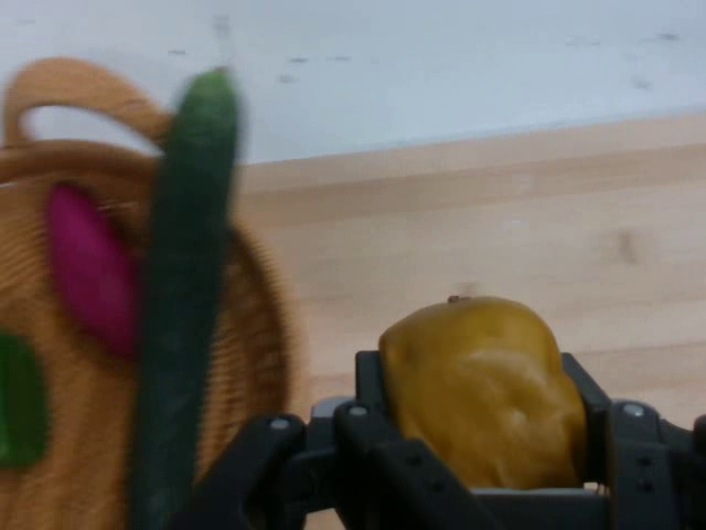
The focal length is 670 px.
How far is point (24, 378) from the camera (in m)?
0.371
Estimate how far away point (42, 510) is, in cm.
37.7
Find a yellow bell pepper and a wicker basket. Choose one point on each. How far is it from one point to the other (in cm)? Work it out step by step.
Yellow bell pepper: pixel (479, 387), depth ≈ 14.1 cm
Wicker basket: pixel (74, 488), depth ≈ 37.8 cm
Offset in the image plane ≈ 20.9 cm
Depth offset = 37.8 - 14.1 = 23.7 cm
Total distance = √(offset in the image plane² + depth offset²) = √(20.9² + 23.7²) = 31.6 cm
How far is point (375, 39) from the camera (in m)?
0.436
